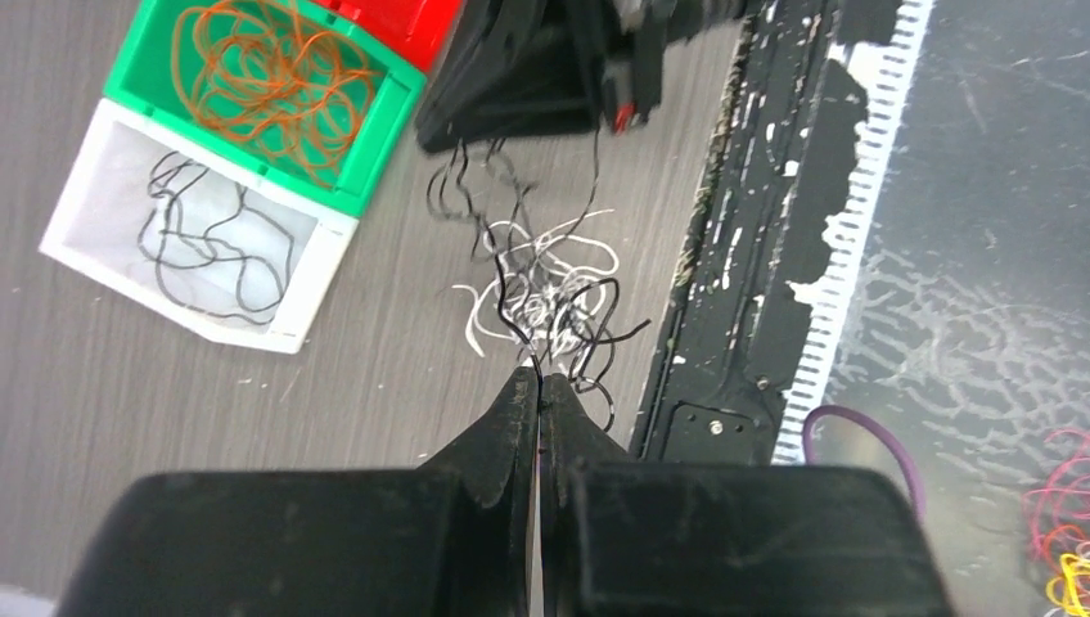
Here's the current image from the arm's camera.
From the camera's own point of view, is the green plastic bin at (x=142, y=82) toward its right or left? Answer in JSON.
Answer: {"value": "left"}
Does a leftward nudge carry the green plastic bin at (x=142, y=82) away from the centre or toward the centre of the image? Answer in JSON.
Answer: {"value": "away from the centre"}
